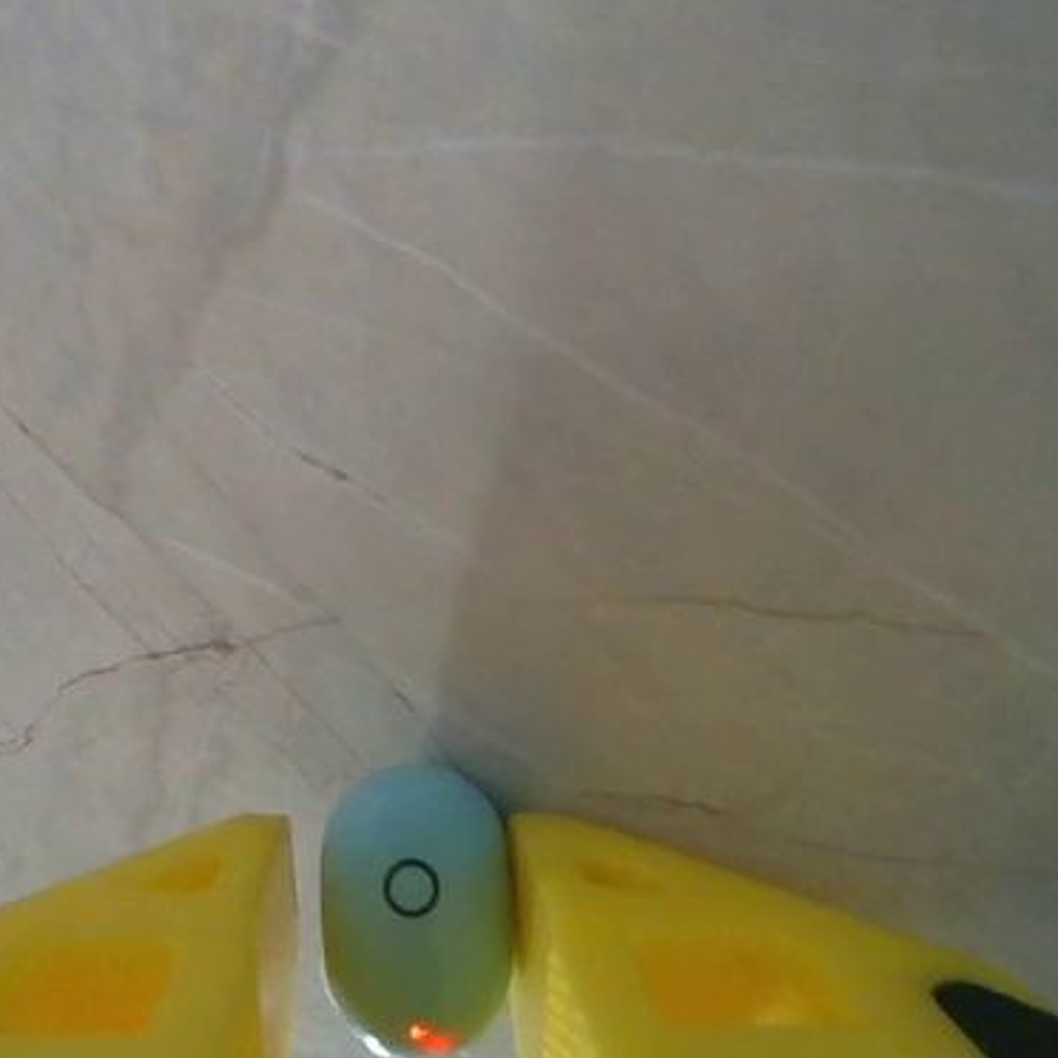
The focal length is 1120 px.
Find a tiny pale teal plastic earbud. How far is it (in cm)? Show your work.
Pixel: (413, 843)
Opposite edges: (418, 766), (418, 1053)
Apparent size = 1053 − 766 = 287 px
Physical size ≈ 2.2 cm
Distance from the camera = focal length × physical size ÷ apparent size = 1120 × 2.2 ÷ 287 = 8.6 cm
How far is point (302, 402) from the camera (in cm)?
8.8
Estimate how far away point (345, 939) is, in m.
0.087
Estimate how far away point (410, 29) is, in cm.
7.3
